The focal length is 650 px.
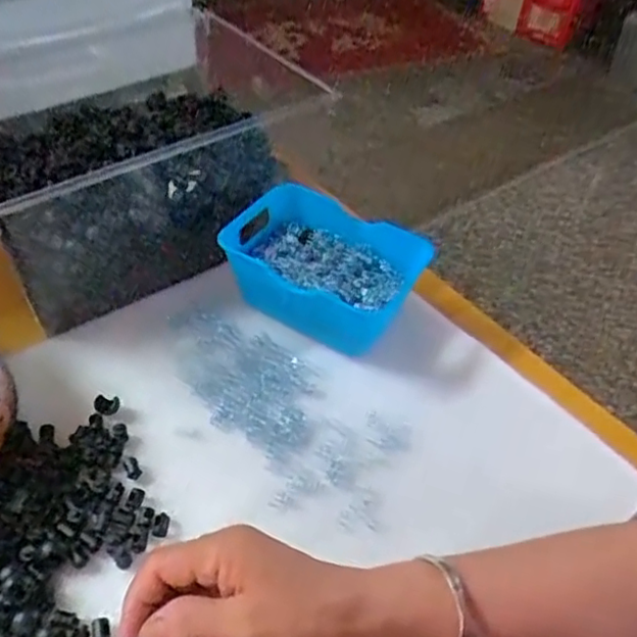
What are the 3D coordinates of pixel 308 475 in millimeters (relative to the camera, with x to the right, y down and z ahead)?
(-7, 108, 442)

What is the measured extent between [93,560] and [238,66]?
46.3 cm

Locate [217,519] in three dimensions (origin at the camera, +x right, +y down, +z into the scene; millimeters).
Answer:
(-65, 130, 414)

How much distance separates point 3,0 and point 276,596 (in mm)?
1498

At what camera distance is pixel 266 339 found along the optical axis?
521 millimetres

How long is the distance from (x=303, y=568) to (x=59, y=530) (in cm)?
16.2

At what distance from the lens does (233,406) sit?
47.6cm

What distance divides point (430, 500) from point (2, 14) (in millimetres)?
1456

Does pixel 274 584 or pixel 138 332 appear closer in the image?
pixel 274 584

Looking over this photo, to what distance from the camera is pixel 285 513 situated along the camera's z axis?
422 millimetres

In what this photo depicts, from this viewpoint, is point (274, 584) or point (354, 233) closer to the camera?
point (274, 584)

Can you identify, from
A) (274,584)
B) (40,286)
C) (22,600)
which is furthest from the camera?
(40,286)

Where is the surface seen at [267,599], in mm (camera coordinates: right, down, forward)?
(-26, 143, 322)

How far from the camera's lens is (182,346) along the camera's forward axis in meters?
0.513

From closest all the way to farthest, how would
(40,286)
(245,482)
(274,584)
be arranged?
(274,584), (245,482), (40,286)

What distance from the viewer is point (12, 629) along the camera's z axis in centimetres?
35.2

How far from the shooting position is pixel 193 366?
1.639ft

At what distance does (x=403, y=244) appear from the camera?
537mm

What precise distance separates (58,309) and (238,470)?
197 millimetres

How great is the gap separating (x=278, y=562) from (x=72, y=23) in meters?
1.431

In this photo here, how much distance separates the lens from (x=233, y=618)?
0.319m

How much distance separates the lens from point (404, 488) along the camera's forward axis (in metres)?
0.452

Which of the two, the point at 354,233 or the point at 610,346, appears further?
the point at 610,346
